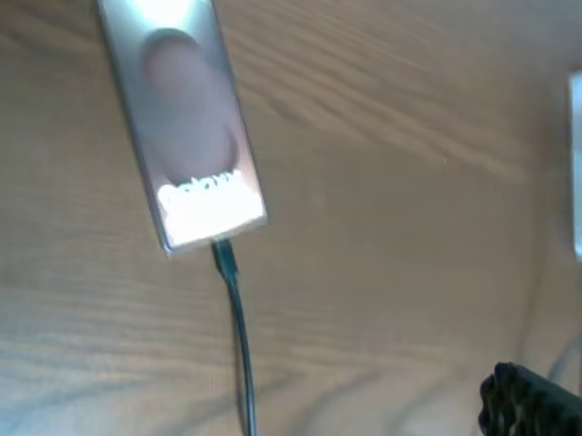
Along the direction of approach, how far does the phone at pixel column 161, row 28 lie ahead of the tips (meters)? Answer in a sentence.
The along-axis distance from the fingertips to the phone at pixel column 161, row 28 works out to 0.270 meters.

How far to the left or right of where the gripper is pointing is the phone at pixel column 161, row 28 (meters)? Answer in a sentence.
The side-to-side move that centers the gripper on the phone at pixel column 161, row 28 is 0.049 meters to the left.

